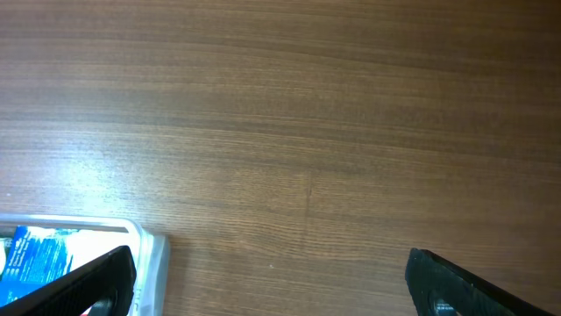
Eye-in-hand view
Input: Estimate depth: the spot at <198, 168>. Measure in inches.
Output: 14.1
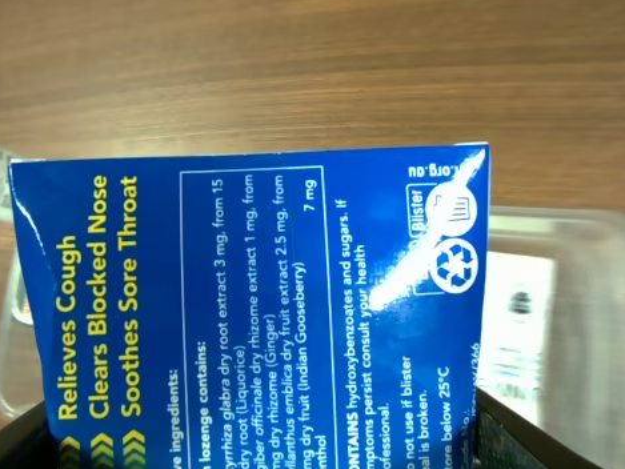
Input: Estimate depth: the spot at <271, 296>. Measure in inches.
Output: 2.6
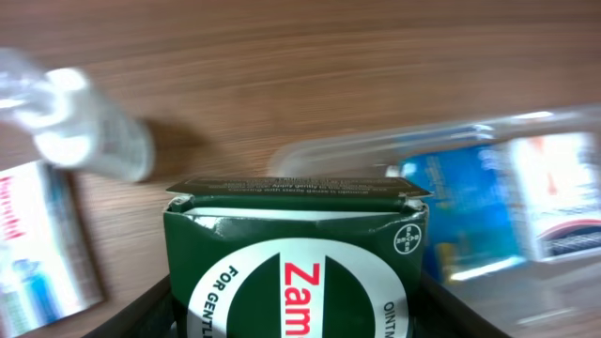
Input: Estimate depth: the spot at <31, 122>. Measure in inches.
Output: 6.0
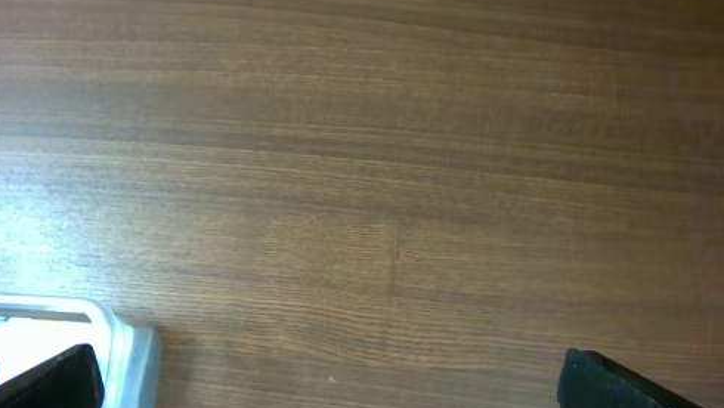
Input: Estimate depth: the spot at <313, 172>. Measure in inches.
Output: 14.4
